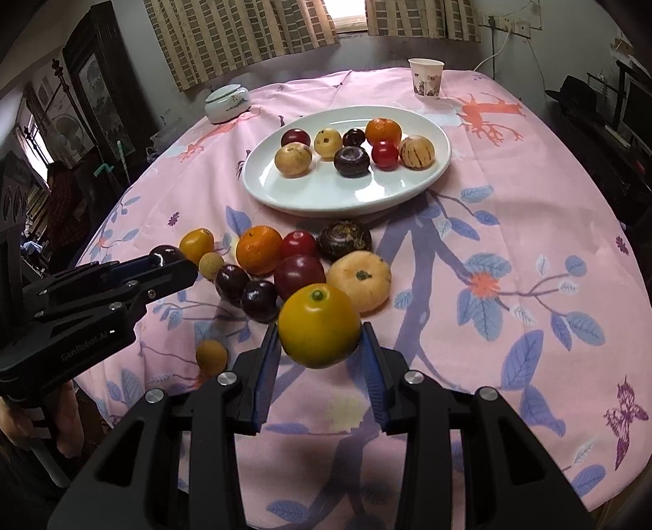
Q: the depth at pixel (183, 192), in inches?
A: 14.7
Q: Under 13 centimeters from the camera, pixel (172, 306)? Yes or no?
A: no
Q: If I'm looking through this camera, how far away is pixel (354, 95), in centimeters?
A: 47.5
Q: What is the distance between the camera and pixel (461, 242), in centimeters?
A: 20.1
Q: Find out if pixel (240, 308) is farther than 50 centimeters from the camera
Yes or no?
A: no
